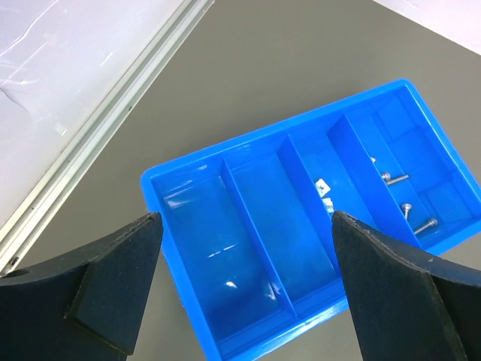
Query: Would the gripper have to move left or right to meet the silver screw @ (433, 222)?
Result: right
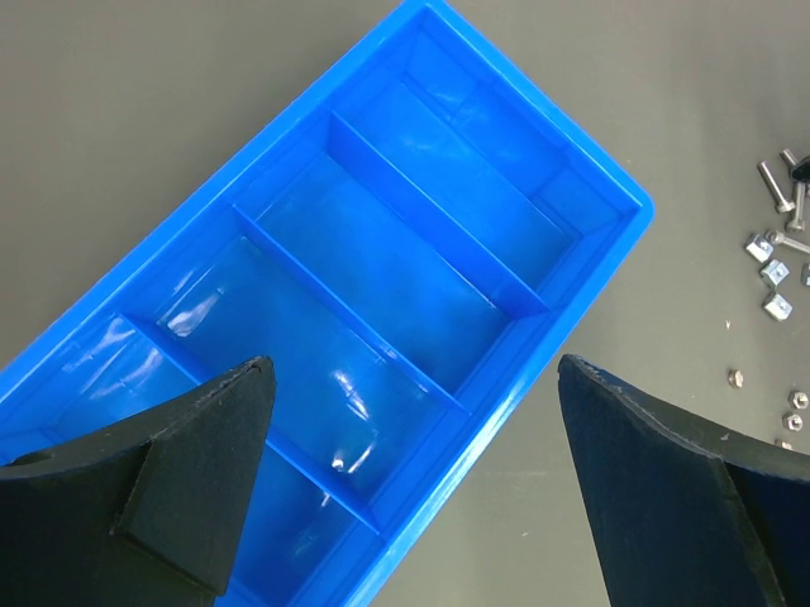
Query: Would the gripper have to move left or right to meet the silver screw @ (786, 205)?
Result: right
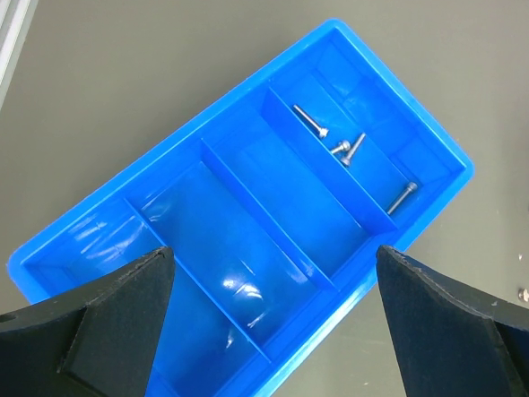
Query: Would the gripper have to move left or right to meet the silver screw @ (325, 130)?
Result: right
